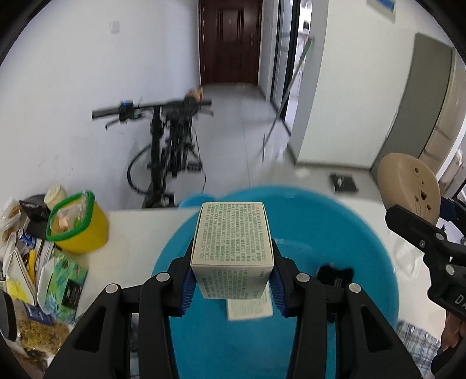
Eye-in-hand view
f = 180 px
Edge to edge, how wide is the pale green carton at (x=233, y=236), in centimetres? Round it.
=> Roughly 4 centimetres
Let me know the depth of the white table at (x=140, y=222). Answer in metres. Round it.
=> Roughly 0.34 metres
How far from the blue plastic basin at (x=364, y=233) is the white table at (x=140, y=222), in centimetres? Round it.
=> Roughly 42 centimetres
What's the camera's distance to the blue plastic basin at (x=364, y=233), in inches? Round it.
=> Roughly 9 inches
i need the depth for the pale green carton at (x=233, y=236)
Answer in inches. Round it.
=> Roughly 4 inches
